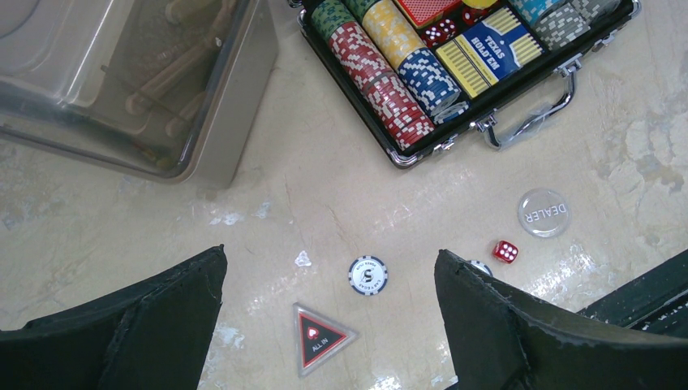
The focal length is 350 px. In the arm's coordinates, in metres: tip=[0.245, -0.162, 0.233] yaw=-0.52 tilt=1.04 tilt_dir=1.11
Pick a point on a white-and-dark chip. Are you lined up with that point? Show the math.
White-and-dark chip: at (366, 270)
Spot straight below the gripper: (359, 262)
Error right in the image ≈ 0.005 m
Error up in the image ≈ -0.007 m
Image right, in the arm's axes = (cos(yaw), sin(yaw)) = (cos(-0.52), sin(-0.52)) = (0.868, -0.497)
Image up, in the arm's axes = (-sin(yaw), cos(yaw)) = (0.497, 0.868)
Move = error right × image right + error up × image up = 0.005 × (0.868, -0.497) + (-0.007) × (0.497, 0.868) = (0.001, -0.009) m
New position = tip + move = (0.245, -0.162) + (0.001, -0.009) = (0.246, -0.171) m
Length of the move = √(0.001² + (-0.009)²) = 0.009 m
Lined up (within 0.02 m)? 0.009 < 0.02, so yes
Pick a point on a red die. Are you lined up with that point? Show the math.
Red die: at (505, 252)
Spot straight below the gripper: (359, 262)
Error right in the image ≈ 0.144 m
Error up in the image ≈ 0.011 m
Image right, in the arm's axes = (cos(yaw), sin(yaw)) = (cos(-0.52), sin(-0.52)) = (0.868, -0.497)
Image up, in the arm's axes = (-sin(yaw), cos(yaw)) = (0.497, 0.868)
Move = error right × image right + error up × image up = 0.144 × (0.868, -0.497) + 0.011 × (0.497, 0.868) = (0.130, -0.062) m
New position = tip + move = (0.245, -0.162) + (0.130, -0.062) = (0.375, -0.224) m
Length of the move = √(0.130² + (-0.062)²) = 0.144 m
Lined up (within 0.02 m)? 0.144 ≥ 0.02, so no
